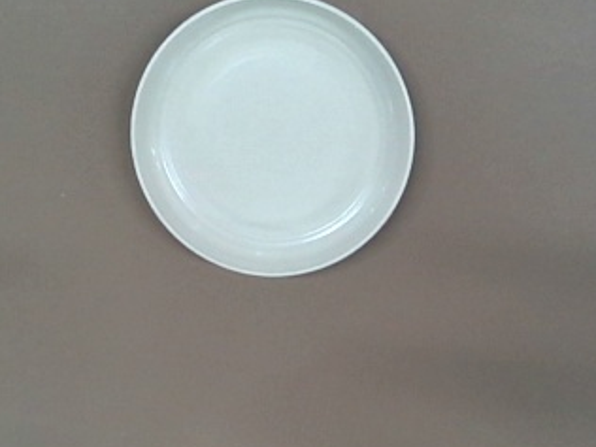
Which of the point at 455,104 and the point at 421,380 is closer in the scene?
the point at 455,104

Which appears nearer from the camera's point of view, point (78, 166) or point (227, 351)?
point (78, 166)

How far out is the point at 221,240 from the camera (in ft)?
1.808

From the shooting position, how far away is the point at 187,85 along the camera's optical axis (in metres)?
0.524

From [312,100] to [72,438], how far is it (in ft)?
1.144

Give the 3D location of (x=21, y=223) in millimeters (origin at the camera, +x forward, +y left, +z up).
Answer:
(563, 214, 0)

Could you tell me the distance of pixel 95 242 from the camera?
56.5 centimetres

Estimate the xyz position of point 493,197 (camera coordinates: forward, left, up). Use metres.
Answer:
(0.547, -0.145, 0.019)

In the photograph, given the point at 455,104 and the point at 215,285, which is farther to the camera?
the point at 215,285

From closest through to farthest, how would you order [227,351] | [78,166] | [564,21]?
[564,21] → [78,166] → [227,351]

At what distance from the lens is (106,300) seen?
1.896ft

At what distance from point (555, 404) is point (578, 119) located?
23.0 cm

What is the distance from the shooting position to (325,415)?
23.57 inches

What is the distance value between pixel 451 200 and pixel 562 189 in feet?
0.270

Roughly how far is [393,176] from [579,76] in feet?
0.490

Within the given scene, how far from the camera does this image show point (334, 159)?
53.9 cm

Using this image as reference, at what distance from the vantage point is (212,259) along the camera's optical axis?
0.547m

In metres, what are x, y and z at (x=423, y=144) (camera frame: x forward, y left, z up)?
(0.539, -0.092, 0.057)

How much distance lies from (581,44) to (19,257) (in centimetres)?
44.7

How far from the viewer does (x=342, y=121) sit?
1.742 ft

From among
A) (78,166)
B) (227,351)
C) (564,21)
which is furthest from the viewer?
(227,351)

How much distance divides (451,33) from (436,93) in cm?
4.2

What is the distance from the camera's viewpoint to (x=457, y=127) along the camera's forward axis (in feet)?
1.755
